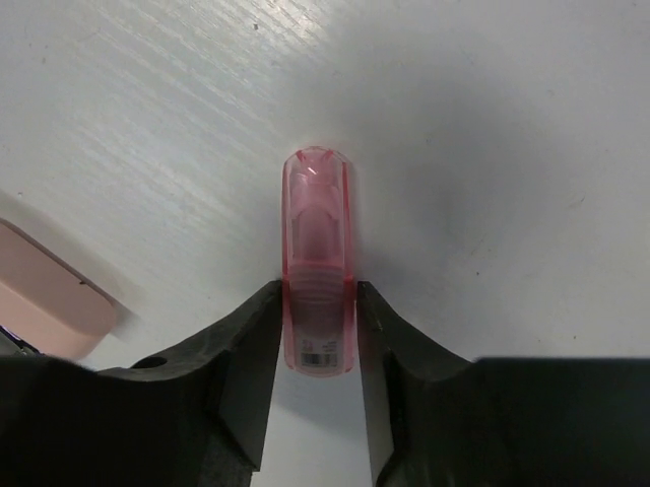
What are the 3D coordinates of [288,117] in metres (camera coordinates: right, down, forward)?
(-0.014, -0.039, 0.125)

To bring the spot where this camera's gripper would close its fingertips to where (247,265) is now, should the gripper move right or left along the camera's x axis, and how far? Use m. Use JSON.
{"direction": "left", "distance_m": 0.026}

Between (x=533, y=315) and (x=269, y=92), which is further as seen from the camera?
(x=533, y=315)

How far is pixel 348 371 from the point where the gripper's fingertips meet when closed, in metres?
0.040

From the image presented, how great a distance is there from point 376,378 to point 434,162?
0.077m

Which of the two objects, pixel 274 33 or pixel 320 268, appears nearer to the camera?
pixel 274 33

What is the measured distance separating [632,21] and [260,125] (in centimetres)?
11.3

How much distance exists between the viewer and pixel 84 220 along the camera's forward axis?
5.51 inches

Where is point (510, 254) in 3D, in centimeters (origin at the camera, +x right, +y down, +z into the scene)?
(6.4, 0.5, 14.3)

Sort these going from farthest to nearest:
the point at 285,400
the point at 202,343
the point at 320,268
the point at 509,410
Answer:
the point at 285,400 > the point at 320,268 > the point at 202,343 > the point at 509,410

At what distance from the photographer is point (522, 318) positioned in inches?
6.04

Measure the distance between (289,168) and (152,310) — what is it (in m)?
0.080

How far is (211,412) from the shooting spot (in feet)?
0.213

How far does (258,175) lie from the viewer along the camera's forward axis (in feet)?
0.435

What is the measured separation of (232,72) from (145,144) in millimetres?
37

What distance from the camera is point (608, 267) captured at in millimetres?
144

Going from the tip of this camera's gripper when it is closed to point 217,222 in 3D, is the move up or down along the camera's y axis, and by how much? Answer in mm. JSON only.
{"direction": "up", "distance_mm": 25}

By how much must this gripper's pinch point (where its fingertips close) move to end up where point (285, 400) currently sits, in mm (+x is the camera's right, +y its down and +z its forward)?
(-15, 50, 22)

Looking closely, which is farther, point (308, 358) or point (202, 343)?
point (308, 358)

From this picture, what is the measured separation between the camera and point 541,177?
13.2 cm

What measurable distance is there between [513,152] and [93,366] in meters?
0.183

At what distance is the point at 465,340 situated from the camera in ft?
0.518

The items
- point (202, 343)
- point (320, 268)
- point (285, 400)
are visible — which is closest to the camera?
point (202, 343)

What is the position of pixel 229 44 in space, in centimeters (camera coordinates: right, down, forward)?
(-3.1, -5.8, 11.7)

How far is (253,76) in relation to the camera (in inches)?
4.75

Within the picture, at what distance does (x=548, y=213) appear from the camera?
5.38 inches

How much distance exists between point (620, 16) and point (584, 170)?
0.147ft
